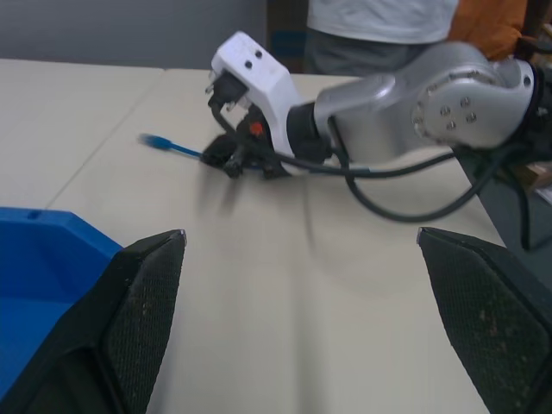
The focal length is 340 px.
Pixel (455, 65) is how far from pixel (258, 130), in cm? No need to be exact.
Just about 14 cm.

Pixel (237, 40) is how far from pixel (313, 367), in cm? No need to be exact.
Just about 23 cm.

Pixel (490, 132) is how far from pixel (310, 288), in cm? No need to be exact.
Just about 16 cm.

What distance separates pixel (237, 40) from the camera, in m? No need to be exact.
Its depth is about 0.25 m.

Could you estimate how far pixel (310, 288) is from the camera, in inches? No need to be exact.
Somewhere near 10 in.

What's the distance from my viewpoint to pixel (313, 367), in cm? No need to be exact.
Depth: 21 cm.

